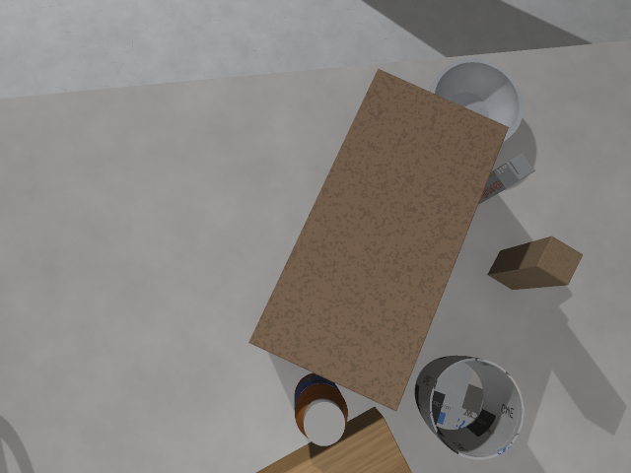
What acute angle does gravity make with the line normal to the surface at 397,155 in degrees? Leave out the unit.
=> 0
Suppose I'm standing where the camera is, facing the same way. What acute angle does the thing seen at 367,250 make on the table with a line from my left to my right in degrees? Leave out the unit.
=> 65
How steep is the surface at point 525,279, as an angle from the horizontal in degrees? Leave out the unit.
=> 90
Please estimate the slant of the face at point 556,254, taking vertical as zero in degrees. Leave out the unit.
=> 90
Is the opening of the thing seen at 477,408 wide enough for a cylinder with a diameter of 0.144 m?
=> no
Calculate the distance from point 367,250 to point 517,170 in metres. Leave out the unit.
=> 0.163
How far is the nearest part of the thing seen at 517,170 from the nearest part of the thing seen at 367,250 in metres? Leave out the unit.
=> 0.012
